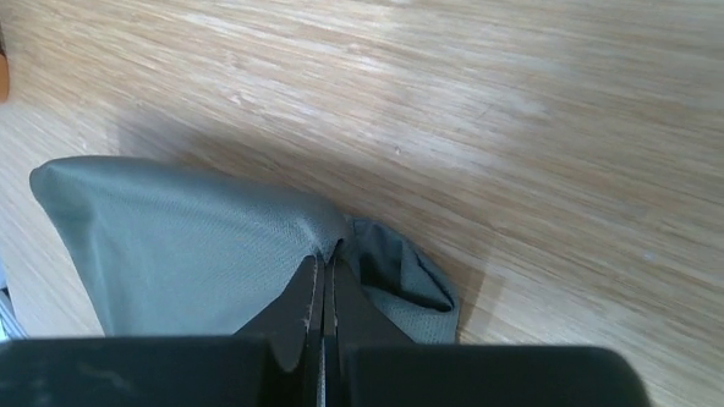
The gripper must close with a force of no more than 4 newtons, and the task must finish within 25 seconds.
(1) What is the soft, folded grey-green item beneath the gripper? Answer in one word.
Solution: Cloth
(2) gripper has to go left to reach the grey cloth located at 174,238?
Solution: Yes.
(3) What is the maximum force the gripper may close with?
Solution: The gripper may close with a force of at most 4 newtons.
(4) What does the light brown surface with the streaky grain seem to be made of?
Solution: Wood or wood-look laminate
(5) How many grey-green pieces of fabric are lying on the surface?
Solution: There is one grey-green piece of fabric.
